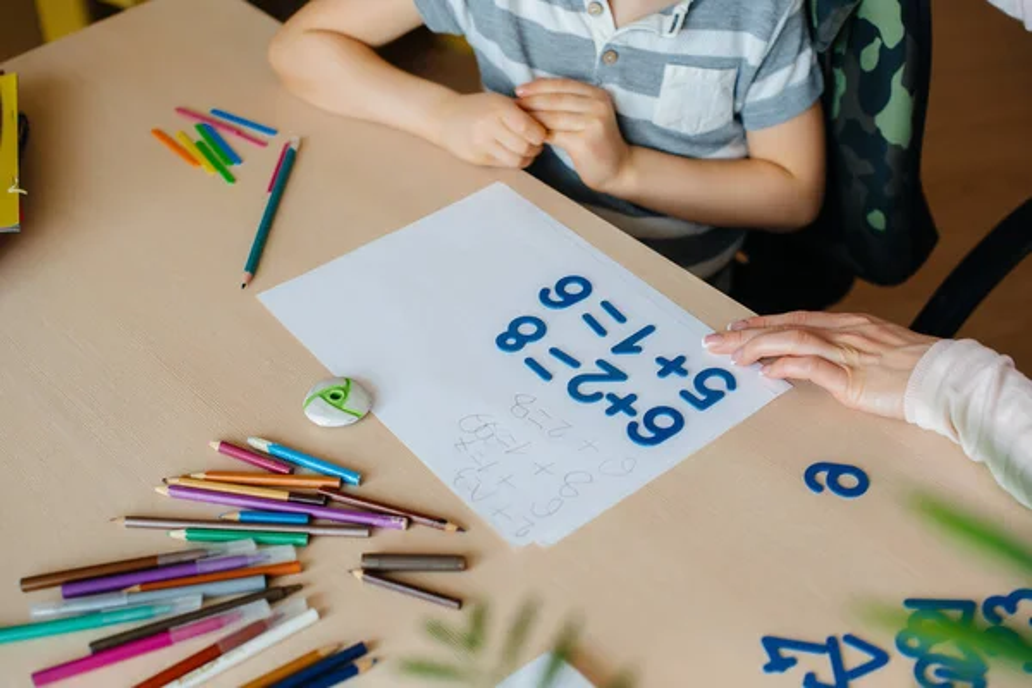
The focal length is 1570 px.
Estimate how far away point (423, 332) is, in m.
1.20
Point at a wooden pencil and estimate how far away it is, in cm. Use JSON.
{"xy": [391, 509], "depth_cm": 106.0}
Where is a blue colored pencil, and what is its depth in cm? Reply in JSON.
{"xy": [270, 208], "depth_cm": 131.4}
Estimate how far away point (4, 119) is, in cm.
138.3
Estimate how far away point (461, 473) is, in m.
1.09
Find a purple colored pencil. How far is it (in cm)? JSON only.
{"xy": [284, 506], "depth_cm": 106.3}
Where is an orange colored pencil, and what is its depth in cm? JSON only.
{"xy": [222, 577], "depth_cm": 102.8}
